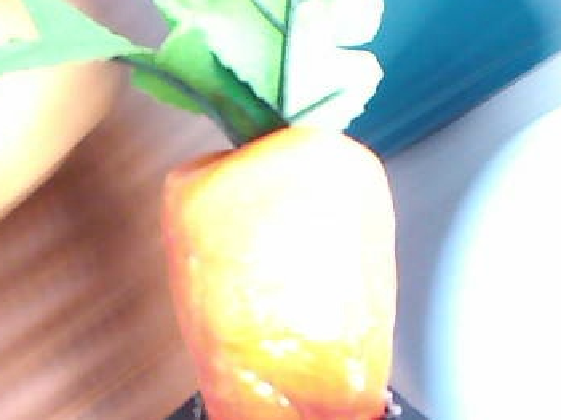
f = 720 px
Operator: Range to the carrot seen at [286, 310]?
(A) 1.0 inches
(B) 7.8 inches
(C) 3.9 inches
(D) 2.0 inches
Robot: C
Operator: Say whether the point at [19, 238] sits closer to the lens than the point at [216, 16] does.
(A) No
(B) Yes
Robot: A
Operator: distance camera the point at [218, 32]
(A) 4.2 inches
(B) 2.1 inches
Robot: A
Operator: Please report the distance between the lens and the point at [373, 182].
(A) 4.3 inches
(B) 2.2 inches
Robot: A
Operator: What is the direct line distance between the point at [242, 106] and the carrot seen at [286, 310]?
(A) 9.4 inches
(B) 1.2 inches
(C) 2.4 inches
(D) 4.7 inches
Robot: B
